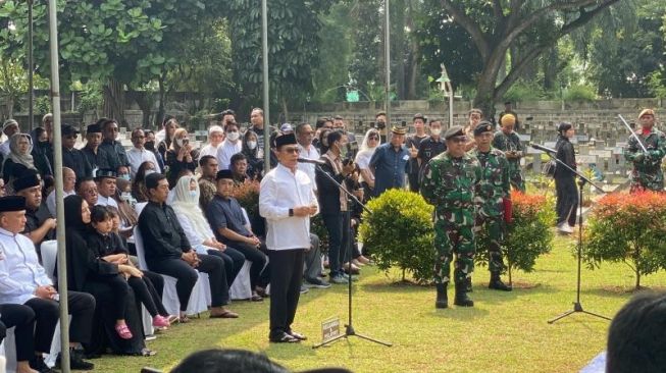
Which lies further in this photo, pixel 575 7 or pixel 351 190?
pixel 575 7

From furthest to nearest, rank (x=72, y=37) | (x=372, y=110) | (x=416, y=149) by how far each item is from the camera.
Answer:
(x=372, y=110) > (x=72, y=37) > (x=416, y=149)

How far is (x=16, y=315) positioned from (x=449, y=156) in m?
4.77

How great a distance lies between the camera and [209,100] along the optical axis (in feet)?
136

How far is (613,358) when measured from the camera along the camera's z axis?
2.50 meters

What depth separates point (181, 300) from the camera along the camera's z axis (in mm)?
11148

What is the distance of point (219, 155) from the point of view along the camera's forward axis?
15930 millimetres

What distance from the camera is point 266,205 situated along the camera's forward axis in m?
9.96

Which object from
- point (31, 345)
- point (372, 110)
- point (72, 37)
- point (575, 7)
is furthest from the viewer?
point (372, 110)

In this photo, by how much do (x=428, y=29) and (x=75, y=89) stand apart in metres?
14.4

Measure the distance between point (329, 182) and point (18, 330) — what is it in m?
5.57

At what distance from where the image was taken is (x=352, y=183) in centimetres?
1432

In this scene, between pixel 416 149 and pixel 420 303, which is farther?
pixel 416 149

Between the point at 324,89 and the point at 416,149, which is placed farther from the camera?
the point at 324,89

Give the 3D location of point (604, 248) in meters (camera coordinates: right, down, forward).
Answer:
(2.93, 0.67, 12.67)

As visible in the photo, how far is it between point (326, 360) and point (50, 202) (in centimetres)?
361

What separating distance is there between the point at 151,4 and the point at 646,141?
14836 millimetres

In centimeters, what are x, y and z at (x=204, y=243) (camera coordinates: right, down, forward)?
(-130, 57, 1190)

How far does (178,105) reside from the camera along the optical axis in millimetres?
40312

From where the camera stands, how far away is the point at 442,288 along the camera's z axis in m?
11.8

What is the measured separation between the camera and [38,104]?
123 ft

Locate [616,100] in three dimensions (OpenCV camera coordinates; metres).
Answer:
(10.70, -3.25, 44.34)

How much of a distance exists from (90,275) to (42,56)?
15532mm
